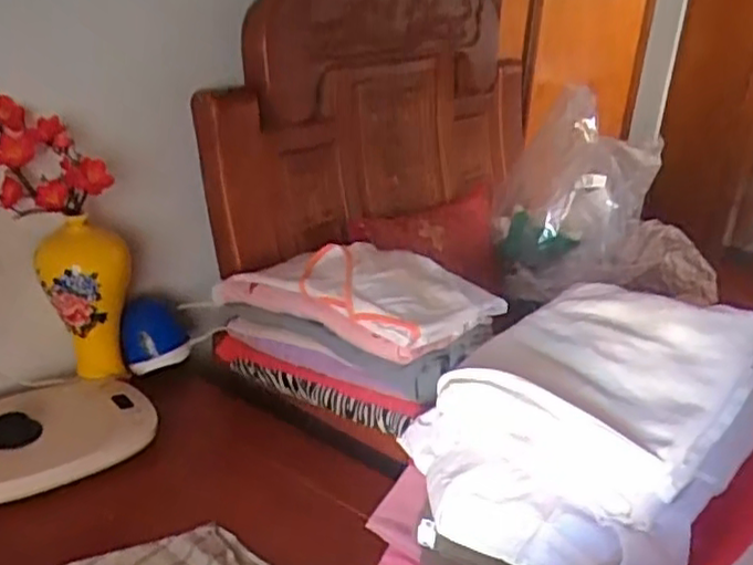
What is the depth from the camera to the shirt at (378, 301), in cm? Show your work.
Opposite edges: (212, 296), (507, 307)
True span across the view ≈ 32.9 cm
Span in pixels = √((507 − 212)² + (307 − 296)²) = 295 px
Focal length ≈ 750 px
Distance from the camera = focal length × true span ÷ span in pixels = 750 × 32.9 ÷ 295 = 83.6 cm
